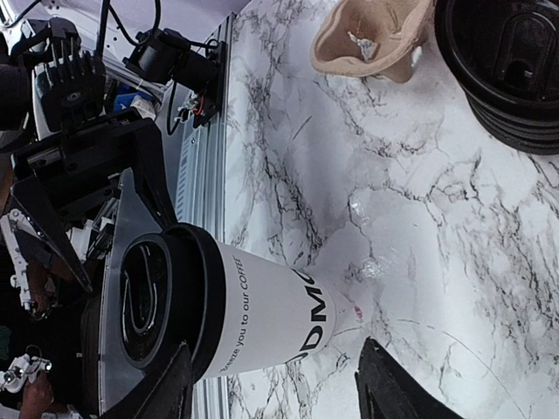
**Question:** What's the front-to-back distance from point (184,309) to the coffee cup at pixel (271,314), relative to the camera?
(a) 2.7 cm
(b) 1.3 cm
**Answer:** a

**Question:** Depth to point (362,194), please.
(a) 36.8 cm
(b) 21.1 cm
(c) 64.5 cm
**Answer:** b

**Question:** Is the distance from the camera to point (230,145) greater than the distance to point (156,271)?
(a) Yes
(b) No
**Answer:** a

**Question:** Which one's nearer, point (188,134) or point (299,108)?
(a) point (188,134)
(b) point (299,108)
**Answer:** b

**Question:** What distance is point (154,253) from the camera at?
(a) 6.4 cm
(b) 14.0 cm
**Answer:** b

